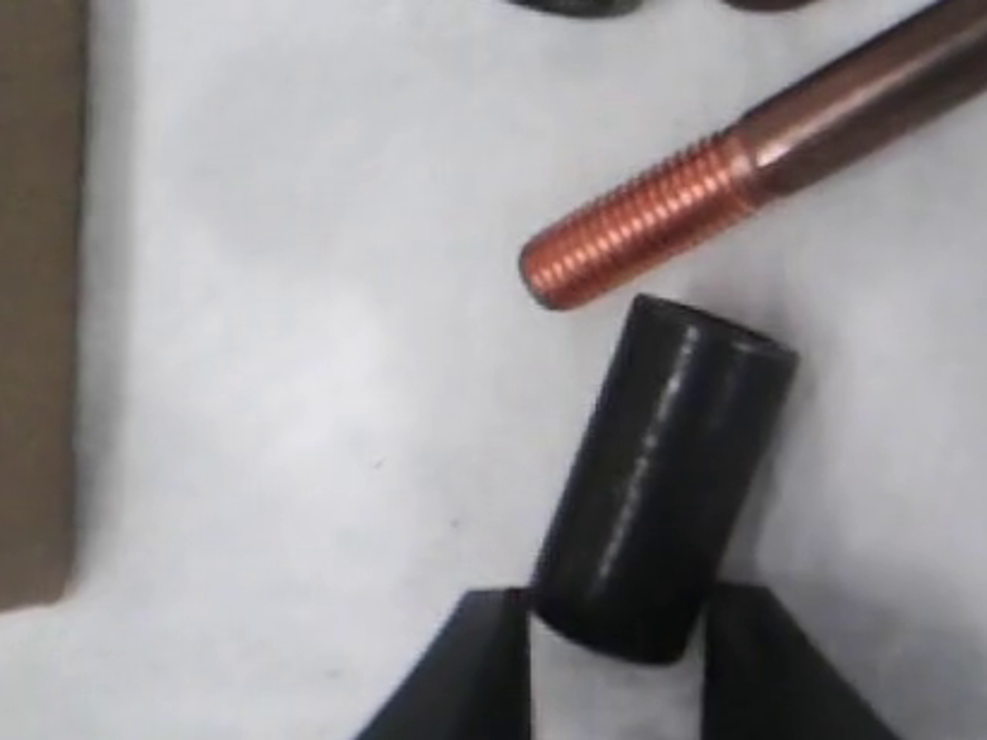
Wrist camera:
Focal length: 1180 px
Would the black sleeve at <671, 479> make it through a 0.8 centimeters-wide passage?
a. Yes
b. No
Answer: b
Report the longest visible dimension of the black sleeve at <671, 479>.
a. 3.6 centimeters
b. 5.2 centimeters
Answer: a
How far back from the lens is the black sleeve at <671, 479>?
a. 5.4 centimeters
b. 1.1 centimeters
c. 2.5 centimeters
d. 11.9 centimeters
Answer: d
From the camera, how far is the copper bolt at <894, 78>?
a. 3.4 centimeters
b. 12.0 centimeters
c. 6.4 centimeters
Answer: b
